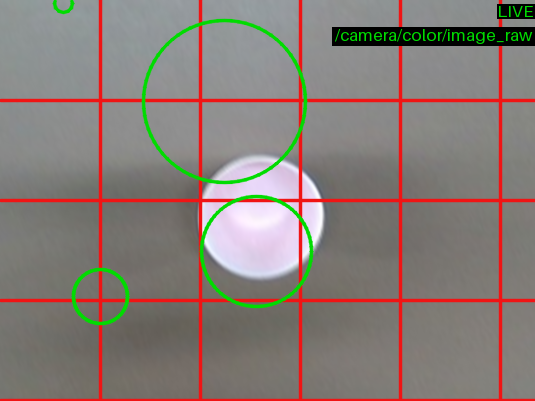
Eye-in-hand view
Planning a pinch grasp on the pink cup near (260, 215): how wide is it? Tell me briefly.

Best guess: 0.088 meters.

